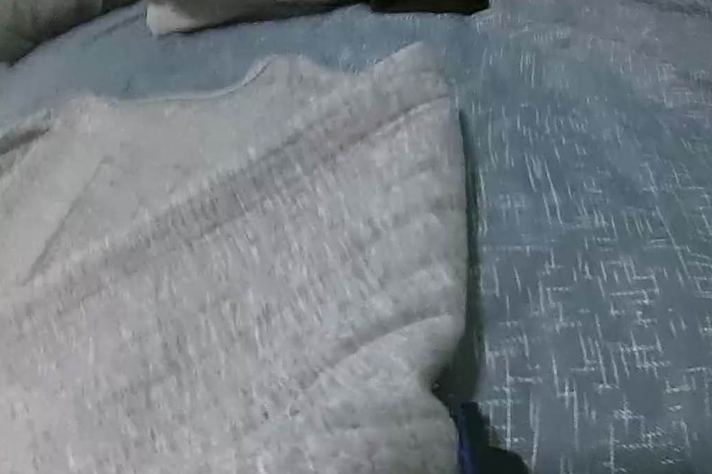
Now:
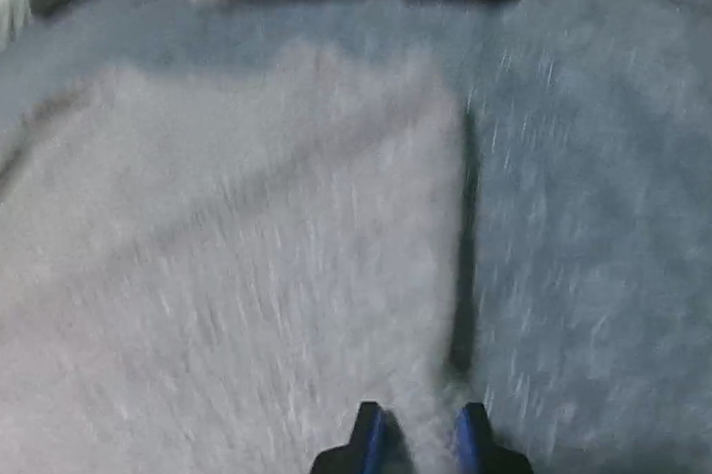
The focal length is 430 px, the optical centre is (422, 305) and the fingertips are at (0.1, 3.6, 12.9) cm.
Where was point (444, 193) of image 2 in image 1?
[449, 185]
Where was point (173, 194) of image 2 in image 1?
[138, 212]
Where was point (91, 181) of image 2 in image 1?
[52, 208]
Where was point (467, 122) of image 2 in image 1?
[460, 119]
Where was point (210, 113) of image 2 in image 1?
[180, 129]
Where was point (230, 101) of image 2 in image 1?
[198, 118]
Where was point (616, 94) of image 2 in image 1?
[604, 85]
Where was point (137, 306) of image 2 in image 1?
[93, 336]
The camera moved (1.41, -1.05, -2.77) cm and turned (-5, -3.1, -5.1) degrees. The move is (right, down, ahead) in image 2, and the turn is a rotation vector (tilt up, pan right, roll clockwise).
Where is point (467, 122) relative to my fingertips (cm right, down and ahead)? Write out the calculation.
Match in image 1: (460, 119)
Lens distortion: small
Corrected for the turn = (460, 119) rotated by (5, 3.1, 5.1) degrees = (505, 76)
Shift in y = 76 - 122 = -46 px
Pixels from centre = 76 - 305 = -229 px
Depth = (focal length * move down - pixels from centre * move ahead) / shift = (430 * (-1.05) - (-229) * (-2.77)) / (-46) = (-451.5 - 634.33) / (-46) = -1085.83 / (-46) = 23.6 cm
Right of the camera ≈ 2.7 cm
Down from the camera ≈ -10.8 cm
From the fingertips = (right, down, depth) - fingertips = (2.7, -10.8, 23.6) - (0.1, 3.6, 12.9) = (2.6, -14.4, 10.7) cm
Between the fingers? no
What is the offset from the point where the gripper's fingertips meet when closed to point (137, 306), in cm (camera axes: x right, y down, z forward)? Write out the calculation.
Match in image 1: (93, 336)
Lens distortion: significant, but it mostly cancels in the depth
Corrected for the turn = (93, 336) rotated by (5, 3.1, 5.1) degrees = (129, 271)
Shift in y = 271 - 306 = -35 px
Pixels from centre = 271 - 305 = -34 px
Depth = (focal length * move down - pixels from centre * move ahead) / shift = (430 * (-1.05) - (-34) * (-2.77)) / (-35) = (-451.5 - 94.18) / (-35) = -545.68 / (-35) = 15.6 cm
Right of the camera ≈ -12.3 cm
Down from the camera ≈ 0.1 cm
From the fingertips = (right, down, depth) - fingertips = (-12.3, 0.1, 15.6) - (0.1, 3.6, 12.9) = (-12.4, -3.5, 2.7) cm
Between the fingers? no
